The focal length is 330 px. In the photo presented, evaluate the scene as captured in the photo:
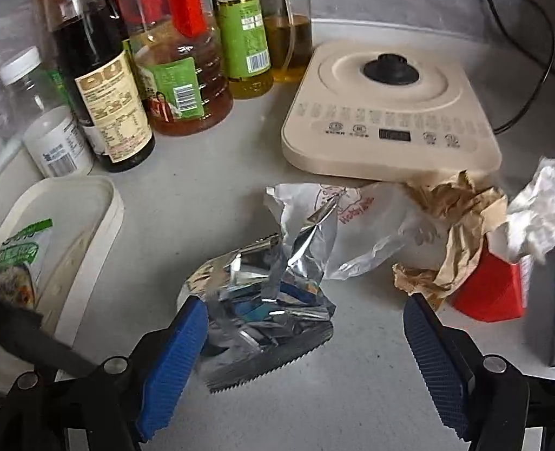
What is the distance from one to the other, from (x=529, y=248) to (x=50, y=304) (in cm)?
31.1

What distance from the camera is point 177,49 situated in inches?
9.44

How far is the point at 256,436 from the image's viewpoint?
14.0 cm

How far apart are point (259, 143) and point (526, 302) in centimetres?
23.9

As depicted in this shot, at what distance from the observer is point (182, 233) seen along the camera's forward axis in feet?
0.743

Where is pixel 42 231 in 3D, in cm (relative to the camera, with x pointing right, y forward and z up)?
(-17.2, 19.9, -0.6)

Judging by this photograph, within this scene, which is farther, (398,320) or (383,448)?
(398,320)

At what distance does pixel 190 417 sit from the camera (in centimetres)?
14.9

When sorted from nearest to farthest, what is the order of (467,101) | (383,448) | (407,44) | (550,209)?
(383,448) → (550,209) → (467,101) → (407,44)

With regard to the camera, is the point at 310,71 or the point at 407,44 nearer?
the point at 310,71

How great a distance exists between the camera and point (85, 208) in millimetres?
235

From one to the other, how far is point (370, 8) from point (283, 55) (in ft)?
0.412

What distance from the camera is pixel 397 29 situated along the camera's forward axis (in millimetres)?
327

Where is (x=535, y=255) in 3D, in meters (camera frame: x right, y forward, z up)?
(0.168, 0.169, -0.022)

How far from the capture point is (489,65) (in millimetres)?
314

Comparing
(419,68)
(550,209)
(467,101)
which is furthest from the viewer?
(419,68)

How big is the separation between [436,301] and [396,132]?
0.129 m

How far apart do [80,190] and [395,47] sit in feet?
1.176

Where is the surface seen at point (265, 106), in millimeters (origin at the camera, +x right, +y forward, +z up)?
(-13, 318, 119)

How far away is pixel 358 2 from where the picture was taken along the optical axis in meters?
0.320

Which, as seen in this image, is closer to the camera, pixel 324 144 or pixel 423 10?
pixel 324 144

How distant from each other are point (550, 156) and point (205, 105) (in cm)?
33.5

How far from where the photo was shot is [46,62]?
206 mm
